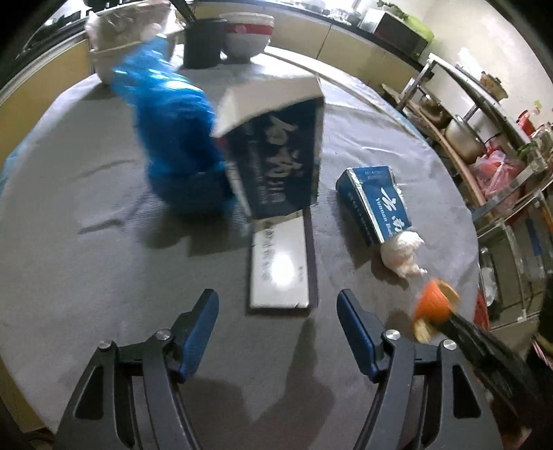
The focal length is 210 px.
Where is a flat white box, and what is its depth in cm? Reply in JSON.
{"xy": [280, 266], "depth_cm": 14.2}
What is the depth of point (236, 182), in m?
0.11
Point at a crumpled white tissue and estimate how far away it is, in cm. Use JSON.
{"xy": [402, 252], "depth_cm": 15.8}
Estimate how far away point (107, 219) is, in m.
0.13
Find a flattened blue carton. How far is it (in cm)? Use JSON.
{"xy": [374, 199], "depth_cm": 16.6}
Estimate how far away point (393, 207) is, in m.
0.17
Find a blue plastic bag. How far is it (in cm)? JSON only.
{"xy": [172, 138], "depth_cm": 8.9}
